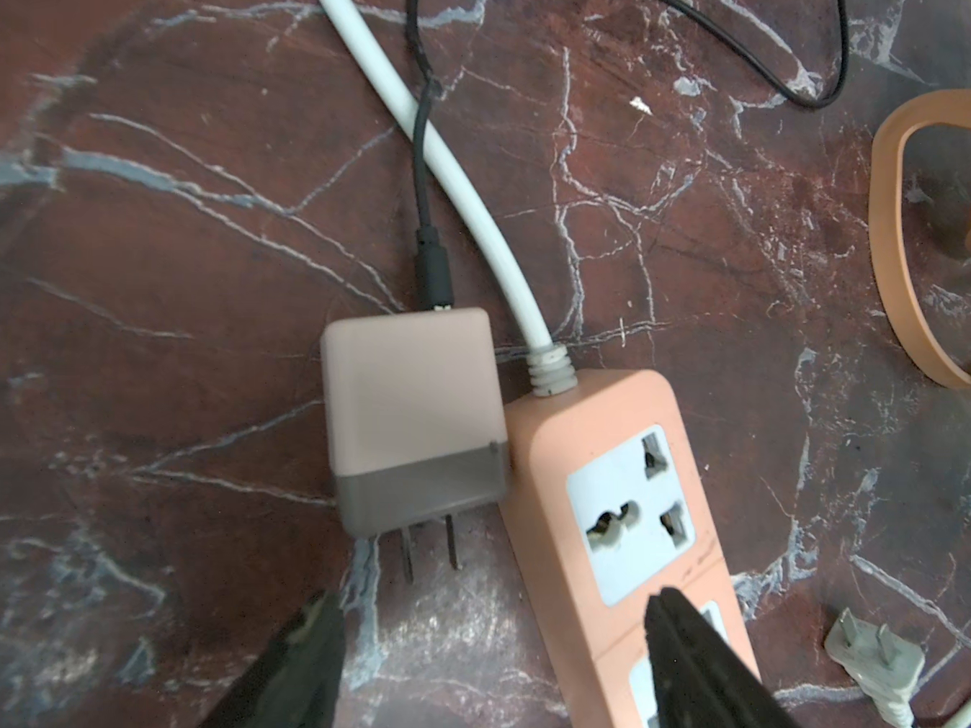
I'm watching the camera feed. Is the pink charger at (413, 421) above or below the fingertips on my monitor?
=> above
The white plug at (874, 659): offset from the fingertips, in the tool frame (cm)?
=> right 14.4 centimetres, down 9.7 centimetres, forward 4.8 centimetres
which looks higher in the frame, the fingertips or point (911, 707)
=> the fingertips
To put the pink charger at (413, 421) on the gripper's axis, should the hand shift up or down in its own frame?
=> up
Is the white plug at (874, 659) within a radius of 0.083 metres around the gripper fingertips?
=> no
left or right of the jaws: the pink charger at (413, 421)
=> left
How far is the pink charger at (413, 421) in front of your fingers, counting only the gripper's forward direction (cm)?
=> around 2.9 centimetres
